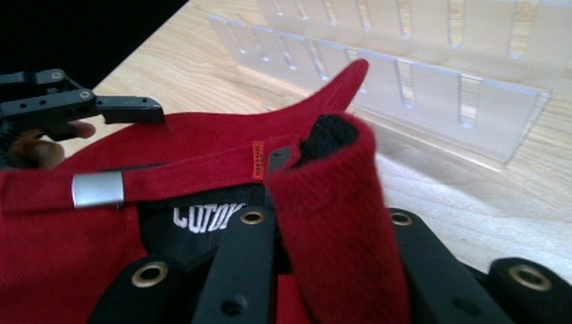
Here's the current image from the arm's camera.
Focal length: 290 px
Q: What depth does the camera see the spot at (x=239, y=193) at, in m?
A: About 0.169 meters from the camera.
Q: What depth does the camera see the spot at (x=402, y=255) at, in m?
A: About 0.067 meters from the camera.
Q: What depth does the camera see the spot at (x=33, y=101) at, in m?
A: About 0.163 meters from the camera.
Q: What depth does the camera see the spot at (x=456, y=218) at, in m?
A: About 0.185 meters from the camera.
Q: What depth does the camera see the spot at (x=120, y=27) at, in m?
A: About 0.622 meters from the camera.
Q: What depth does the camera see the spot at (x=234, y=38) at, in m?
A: About 0.308 meters from the camera.
